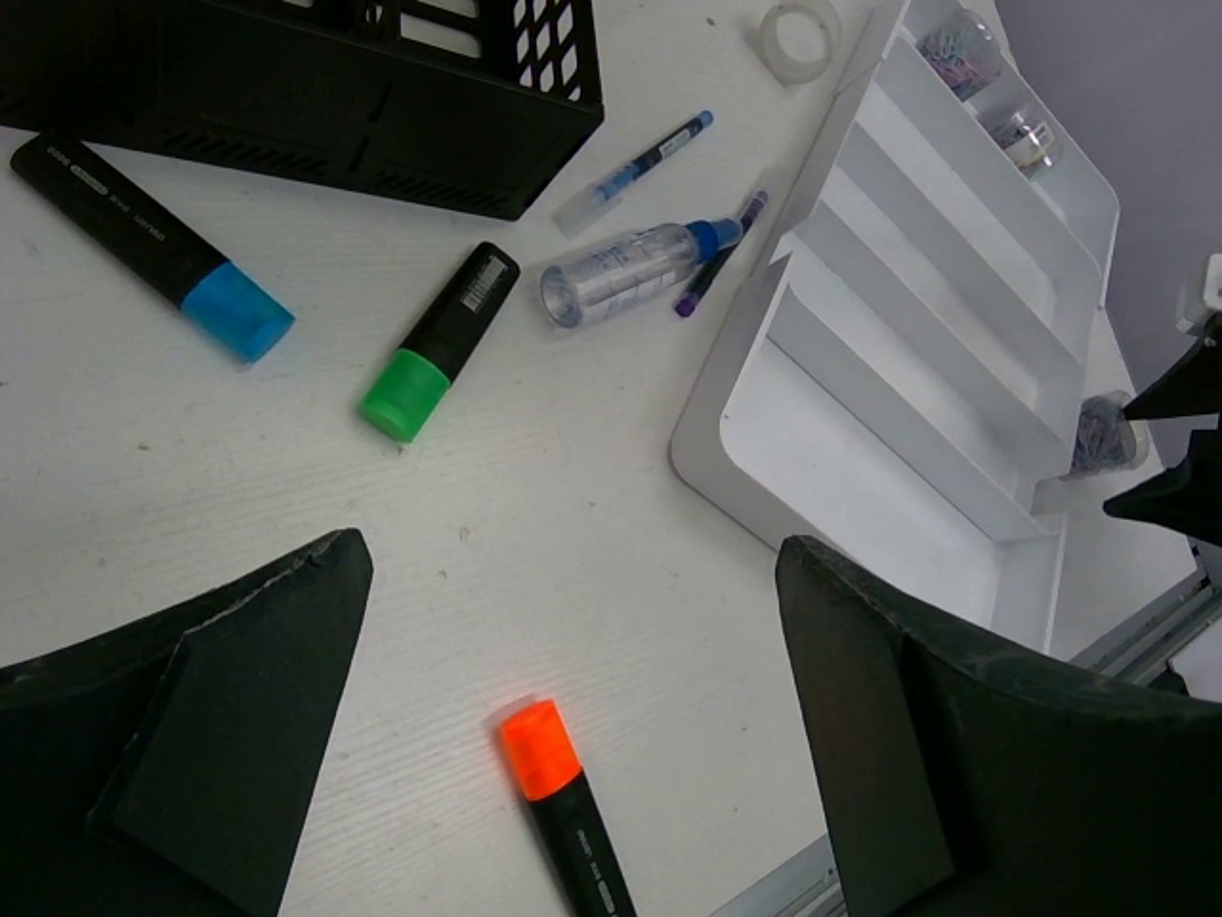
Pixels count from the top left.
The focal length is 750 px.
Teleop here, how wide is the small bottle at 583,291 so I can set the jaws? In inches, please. Approximately 1.3in.
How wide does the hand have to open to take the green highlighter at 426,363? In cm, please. Approximately 2.6cm.
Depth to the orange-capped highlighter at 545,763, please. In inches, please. Approximately 12.1in.
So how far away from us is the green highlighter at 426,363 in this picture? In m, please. Approximately 0.316m.
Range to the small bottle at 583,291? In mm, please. Approximately 350mm.
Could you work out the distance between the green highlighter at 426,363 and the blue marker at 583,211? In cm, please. Approximately 13.5cm.
